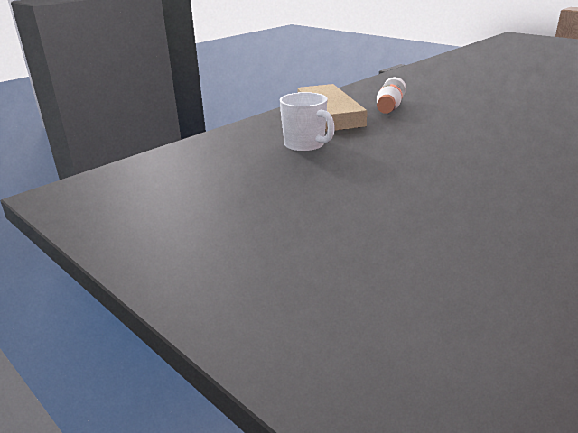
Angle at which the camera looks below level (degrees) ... 29 degrees
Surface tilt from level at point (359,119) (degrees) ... 90 degrees
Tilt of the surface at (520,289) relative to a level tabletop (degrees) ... 0 degrees
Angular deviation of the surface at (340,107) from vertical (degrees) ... 90 degrees
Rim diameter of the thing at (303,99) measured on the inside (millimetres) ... 65 millimetres
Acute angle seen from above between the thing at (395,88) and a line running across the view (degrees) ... 71 degrees
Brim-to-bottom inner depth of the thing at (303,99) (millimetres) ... 64 millimetres
